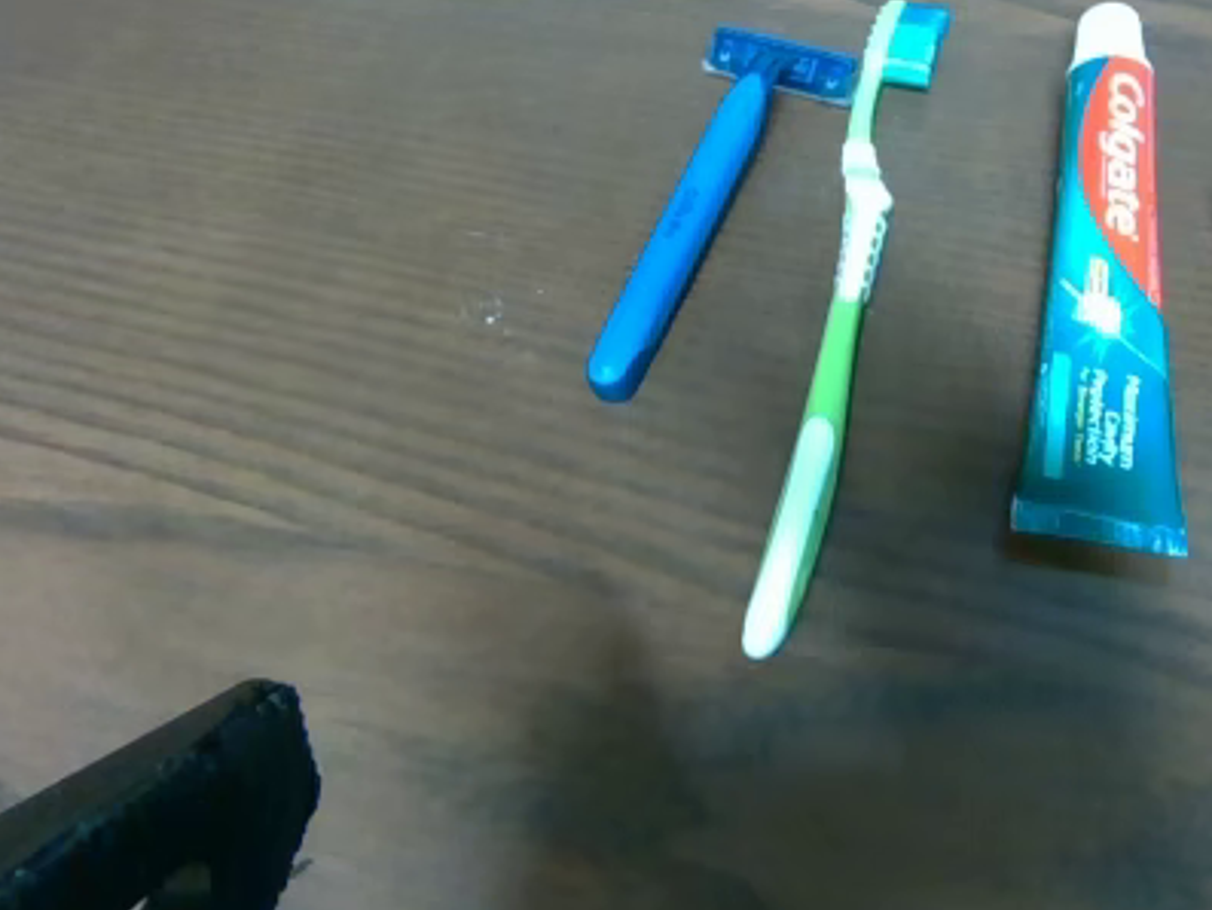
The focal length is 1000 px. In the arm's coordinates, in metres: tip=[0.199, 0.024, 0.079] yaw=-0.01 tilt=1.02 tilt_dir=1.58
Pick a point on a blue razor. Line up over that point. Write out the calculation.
Blue razor: pixel (770, 65)
Where the gripper would land: (757, 853)
Offset right in the picture ≈ 0.002 m
Offset up in the picture ≈ 0.189 m
Picture right, in the arm's axes = (cos(yaw), sin(yaw)) = (cos(-0.01), sin(-0.01)) = (1.000, -0.010)
Picture up, in the arm's axes = (-sin(yaw), cos(yaw)) = (0.010, 1.000)
Move = offset right × picture right + offset up × picture up = 0.002 × (1.000, -0.010) + 0.189 × (0.010, 1.000) = (0.004, 0.189) m
Target = tip + move = (0.199, 0.024) + (0.004, 0.189) = (0.203, 0.213) m
Length of the move = √(0.004² + 0.189²) = 0.189 m
Lined up before the move (within 0.02 m)? 0.189 ≥ 0.02, so no
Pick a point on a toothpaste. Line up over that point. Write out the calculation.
Toothpaste: pixel (1097, 496)
Where the gripper would land: (757, 853)
Offset right in the picture ≈ 0.066 m
Offset up in the picture ≈ 0.063 m
Picture right, in the arm's axes = (cos(yaw), sin(yaw)) = (cos(-0.01), sin(-0.01)) = (1.000, -0.010)
Picture up, in the arm's axes = (-sin(yaw), cos(yaw)) = (0.010, 1.000)
Move = offset right × picture right + offset up × picture up = 0.066 × (1.000, -0.010) + 0.063 × (0.010, 1.000) = (0.067, 0.062) m
Target = tip + move = (0.199, 0.024) + (0.067, 0.062) = (0.266, 0.086) m
Length of the move = √(0.067² + 0.062²) = 0.091 m
Lined up before the move (within 0.02 m)? 0.091 ≥ 0.02, so no
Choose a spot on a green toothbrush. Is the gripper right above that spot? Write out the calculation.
Green toothbrush: pixel (908, 35)
Where the gripper would land: (757, 853)
Offset right in the picture ≈ 0.039 m
Offset up in the picture ≈ 0.197 m
Picture right, in the arm's axes = (cos(yaw), sin(yaw)) = (cos(-0.01), sin(-0.01)) = (1.000, -0.010)
Picture up, in the arm's axes = (-sin(yaw), cos(yaw)) = (0.010, 1.000)
Move = offset right × picture right + offset up × picture up = 0.039 × (1.000, -0.010) + 0.197 × (0.010, 1.000) = (0.041, 0.197) m
Target = tip + move = (0.199, 0.024) + (0.041, 0.197) = (0.240, 0.221) m
Length of the move = √(0.041² + 0.197²) = 0.201 m
Lined up (within 0.02 m)? 0.201 ≥ 0.02, so no
